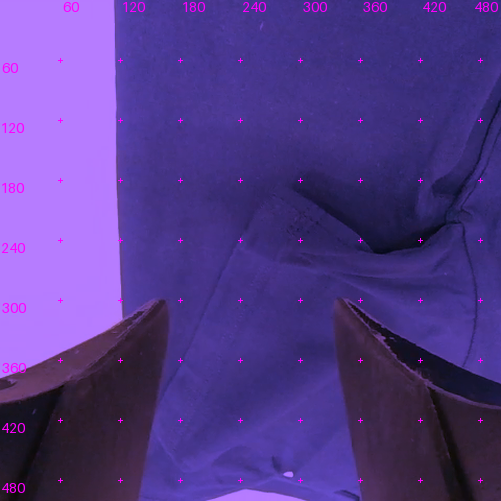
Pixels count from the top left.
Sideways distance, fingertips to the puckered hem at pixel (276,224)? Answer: Right 1.1 centimetres.
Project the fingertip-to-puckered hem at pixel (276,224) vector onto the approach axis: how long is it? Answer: 4.8 centimetres.
